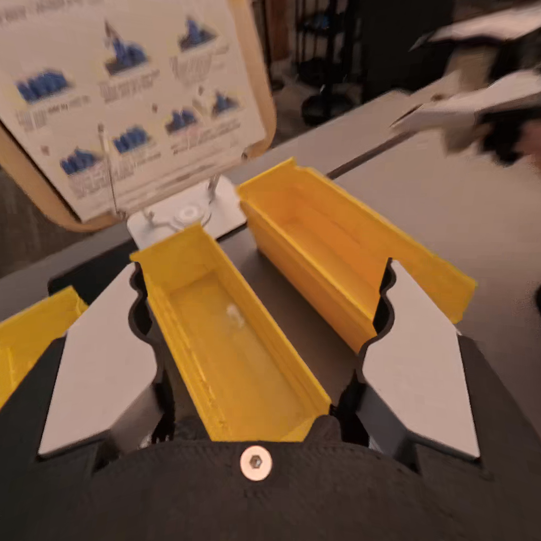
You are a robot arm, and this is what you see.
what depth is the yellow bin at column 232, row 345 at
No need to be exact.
Roughly 15 inches.
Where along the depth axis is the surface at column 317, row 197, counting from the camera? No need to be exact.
Estimated at 15 inches.
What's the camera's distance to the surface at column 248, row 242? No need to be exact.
19 inches or so.
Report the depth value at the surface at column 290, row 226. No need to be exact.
19 inches from the camera.
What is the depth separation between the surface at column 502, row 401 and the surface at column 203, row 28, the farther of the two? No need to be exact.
10 inches more distance.
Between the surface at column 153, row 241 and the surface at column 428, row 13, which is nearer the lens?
Looks like the surface at column 153, row 241.
